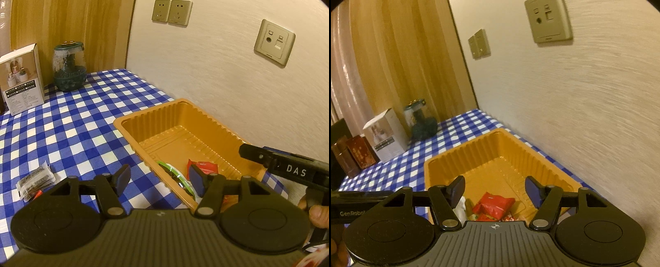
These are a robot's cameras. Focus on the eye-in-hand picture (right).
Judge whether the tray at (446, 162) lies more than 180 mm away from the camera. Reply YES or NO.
YES
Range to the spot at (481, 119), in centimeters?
63.8
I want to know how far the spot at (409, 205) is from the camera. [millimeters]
64
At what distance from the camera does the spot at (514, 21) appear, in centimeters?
23.8
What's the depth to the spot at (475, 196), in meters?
0.304
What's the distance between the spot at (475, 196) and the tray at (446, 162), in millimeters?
108
